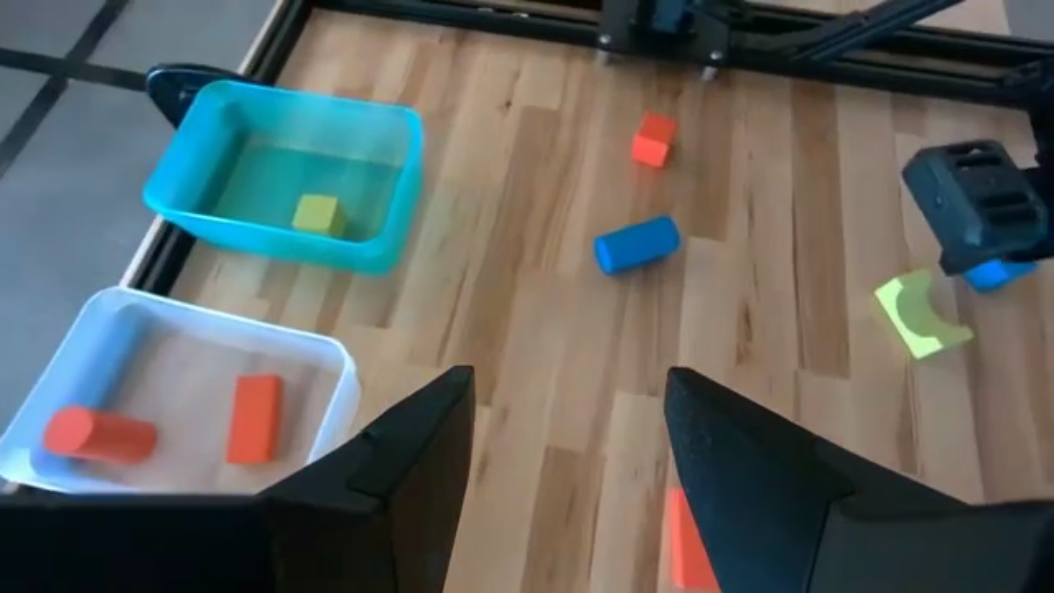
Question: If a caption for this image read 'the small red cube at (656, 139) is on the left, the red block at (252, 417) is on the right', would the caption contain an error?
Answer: yes

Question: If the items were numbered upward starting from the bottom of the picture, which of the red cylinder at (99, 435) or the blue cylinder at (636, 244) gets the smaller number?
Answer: the red cylinder

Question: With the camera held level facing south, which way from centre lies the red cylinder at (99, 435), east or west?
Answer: east

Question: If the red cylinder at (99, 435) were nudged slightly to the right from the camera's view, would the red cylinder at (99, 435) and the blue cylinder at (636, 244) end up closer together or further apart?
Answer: closer together

